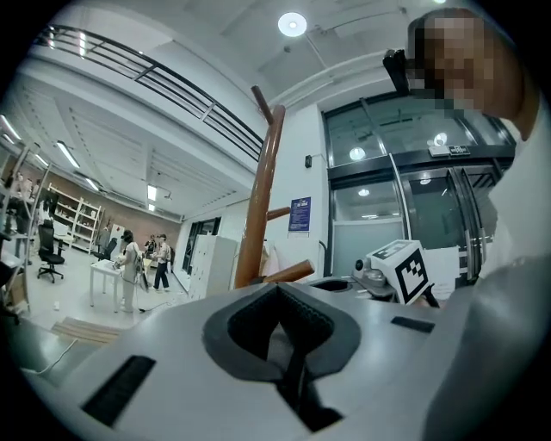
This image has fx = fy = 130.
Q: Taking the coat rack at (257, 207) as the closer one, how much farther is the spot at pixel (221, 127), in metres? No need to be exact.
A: 1.7
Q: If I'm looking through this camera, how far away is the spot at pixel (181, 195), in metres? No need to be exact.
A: 3.3
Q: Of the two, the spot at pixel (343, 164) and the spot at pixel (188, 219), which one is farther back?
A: spot at pixel (188, 219)
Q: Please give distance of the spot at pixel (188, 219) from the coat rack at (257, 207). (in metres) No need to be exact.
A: 6.5
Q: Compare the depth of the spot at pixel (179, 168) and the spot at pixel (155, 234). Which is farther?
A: spot at pixel (155, 234)
